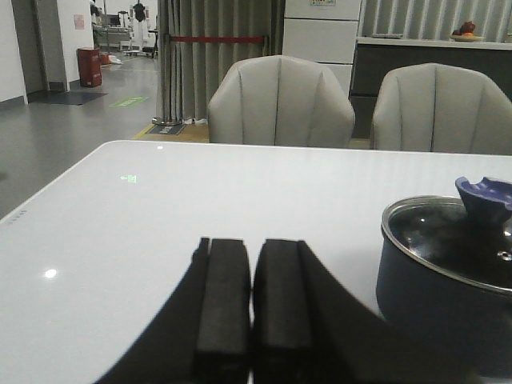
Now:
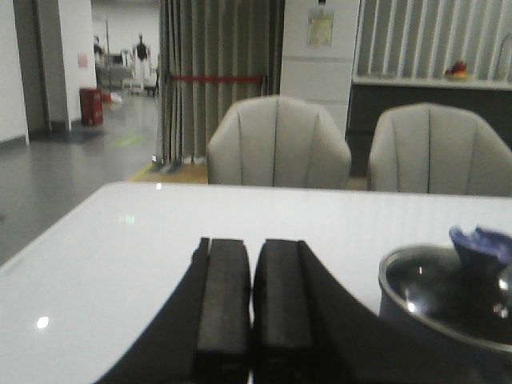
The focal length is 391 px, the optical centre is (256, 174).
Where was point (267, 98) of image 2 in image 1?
[269, 58]
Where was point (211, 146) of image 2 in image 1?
[212, 106]
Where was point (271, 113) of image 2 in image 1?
[273, 72]
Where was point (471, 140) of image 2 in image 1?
[477, 100]
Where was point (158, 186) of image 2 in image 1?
[159, 146]
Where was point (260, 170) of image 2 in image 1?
[262, 130]
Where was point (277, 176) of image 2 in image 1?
[278, 135]
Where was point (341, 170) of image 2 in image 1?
[343, 130]
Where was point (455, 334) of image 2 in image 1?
[458, 278]
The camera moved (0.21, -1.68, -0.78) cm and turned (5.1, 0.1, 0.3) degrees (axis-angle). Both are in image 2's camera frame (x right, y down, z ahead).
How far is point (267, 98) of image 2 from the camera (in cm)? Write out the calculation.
In image 1: (269, 58)
Lens distortion: small
Without the rotation = (269, 58) rotated by (-5.1, -0.1, -0.3) degrees = (268, 95)
Disparity in y = 95 − 98 = -3 px, too small to triangulate
Depth ≈ 144.0 cm
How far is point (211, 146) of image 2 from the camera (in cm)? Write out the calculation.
In image 1: (212, 106)
Lens distortion: small
Without the rotation = (212, 106) rotated by (-5.1, -0.1, -0.3) degrees = (212, 142)
Disparity in y = 142 − 146 = -4 px, too small to triangulate
Depth ≈ 128.4 cm
